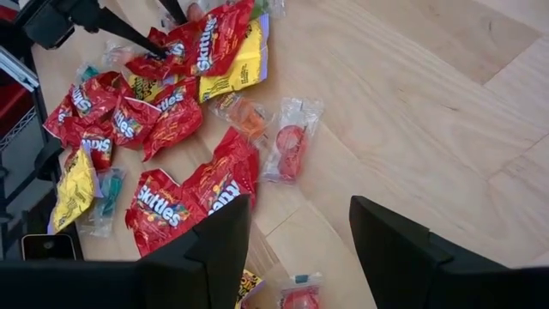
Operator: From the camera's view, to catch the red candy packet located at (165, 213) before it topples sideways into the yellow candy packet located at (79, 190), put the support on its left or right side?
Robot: Left.
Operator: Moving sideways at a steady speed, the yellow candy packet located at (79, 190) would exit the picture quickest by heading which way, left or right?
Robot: Left.
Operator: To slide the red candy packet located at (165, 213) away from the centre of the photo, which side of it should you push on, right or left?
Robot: Right.
